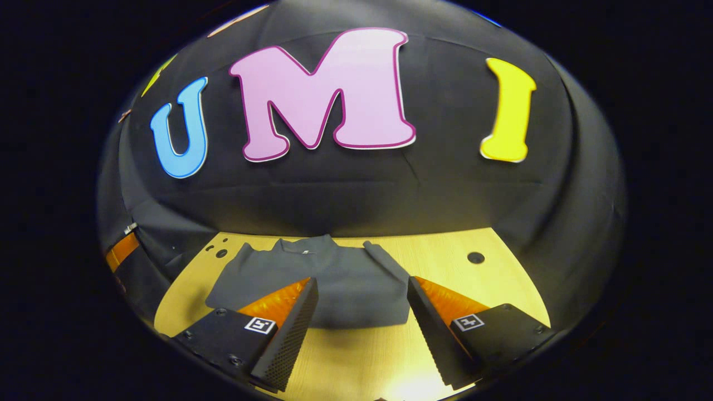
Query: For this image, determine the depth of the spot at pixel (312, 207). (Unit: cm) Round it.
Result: 46 cm.
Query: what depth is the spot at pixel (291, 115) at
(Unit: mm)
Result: 277 mm.
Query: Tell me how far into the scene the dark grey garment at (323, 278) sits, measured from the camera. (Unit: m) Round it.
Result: 0.40 m.
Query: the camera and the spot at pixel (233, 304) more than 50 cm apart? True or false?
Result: False.
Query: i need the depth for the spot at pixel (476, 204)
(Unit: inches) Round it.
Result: 17 in.
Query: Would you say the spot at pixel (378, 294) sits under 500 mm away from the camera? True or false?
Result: True.
